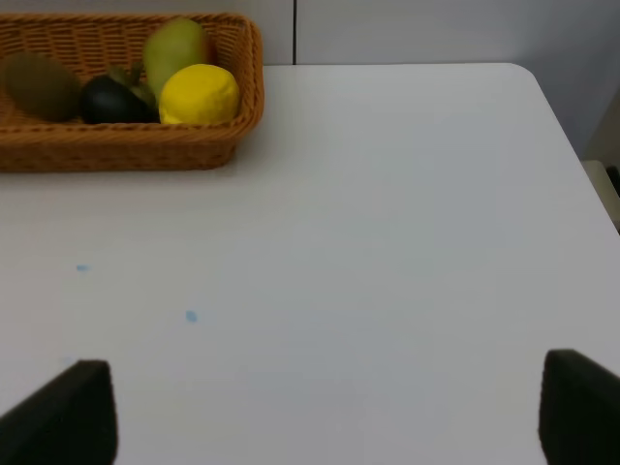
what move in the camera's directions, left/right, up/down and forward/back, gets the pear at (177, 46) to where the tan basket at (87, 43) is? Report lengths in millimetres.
left 107 millimeters / up 23 millimeters / forward 63 millimeters

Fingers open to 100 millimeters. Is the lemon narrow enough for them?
yep

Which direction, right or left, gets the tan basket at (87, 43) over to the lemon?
right

